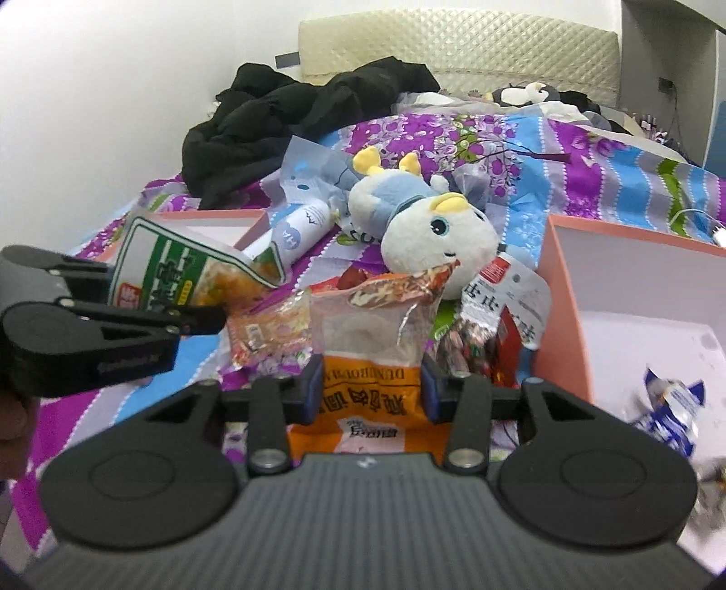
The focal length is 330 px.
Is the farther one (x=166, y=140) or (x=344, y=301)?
(x=166, y=140)

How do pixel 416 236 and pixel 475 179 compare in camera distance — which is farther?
pixel 475 179

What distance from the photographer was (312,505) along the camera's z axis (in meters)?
0.044

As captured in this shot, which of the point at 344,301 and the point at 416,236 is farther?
the point at 416,236

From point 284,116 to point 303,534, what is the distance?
2.763 ft

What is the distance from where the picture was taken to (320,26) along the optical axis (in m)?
1.492

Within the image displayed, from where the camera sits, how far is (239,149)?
65.6 centimetres

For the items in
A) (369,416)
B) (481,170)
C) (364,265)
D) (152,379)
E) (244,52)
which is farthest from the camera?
(244,52)

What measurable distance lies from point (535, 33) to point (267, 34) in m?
1.572

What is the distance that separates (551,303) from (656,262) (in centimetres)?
18.1

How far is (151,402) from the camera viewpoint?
11.24 inches

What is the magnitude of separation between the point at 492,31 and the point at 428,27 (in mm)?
344

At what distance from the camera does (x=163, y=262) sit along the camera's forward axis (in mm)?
164

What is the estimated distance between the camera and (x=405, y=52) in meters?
1.499

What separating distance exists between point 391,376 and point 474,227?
0.840ft

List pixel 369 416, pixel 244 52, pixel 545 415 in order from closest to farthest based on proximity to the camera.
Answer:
pixel 545 415 < pixel 369 416 < pixel 244 52

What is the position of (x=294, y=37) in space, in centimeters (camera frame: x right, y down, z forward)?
(-45.1, -146.5, 161.4)

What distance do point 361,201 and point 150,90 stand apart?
1464mm

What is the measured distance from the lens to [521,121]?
0.575 m

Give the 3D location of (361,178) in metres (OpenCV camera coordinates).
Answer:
(-0.012, -0.163, 0.524)

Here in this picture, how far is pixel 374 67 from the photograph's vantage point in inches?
34.72

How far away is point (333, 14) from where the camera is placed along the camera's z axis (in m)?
1.493

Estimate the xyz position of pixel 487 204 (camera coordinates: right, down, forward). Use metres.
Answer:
(0.202, -0.127, 0.539)
